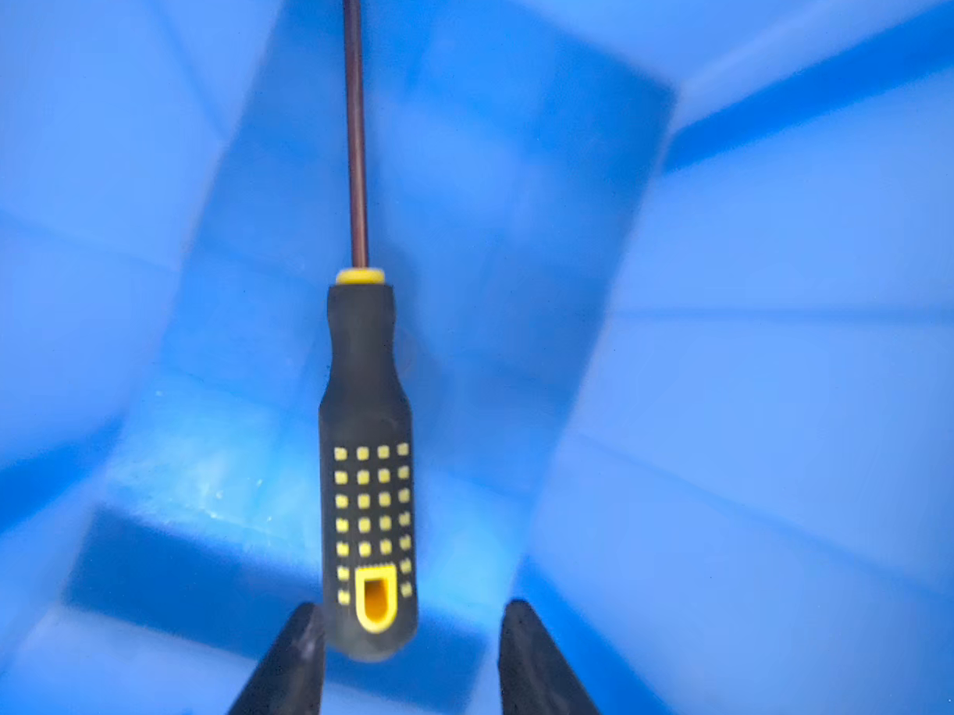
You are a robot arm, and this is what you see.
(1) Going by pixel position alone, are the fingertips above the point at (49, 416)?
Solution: no
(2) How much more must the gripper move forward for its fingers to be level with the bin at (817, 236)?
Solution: 40 mm
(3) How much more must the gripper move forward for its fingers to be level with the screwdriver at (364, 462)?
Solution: 39 mm
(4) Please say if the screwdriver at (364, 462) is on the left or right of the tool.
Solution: left
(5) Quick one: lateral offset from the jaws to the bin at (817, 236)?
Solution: right 81 mm
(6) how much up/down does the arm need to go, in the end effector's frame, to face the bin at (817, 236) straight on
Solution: up 54 mm
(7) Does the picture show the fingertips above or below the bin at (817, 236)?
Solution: below
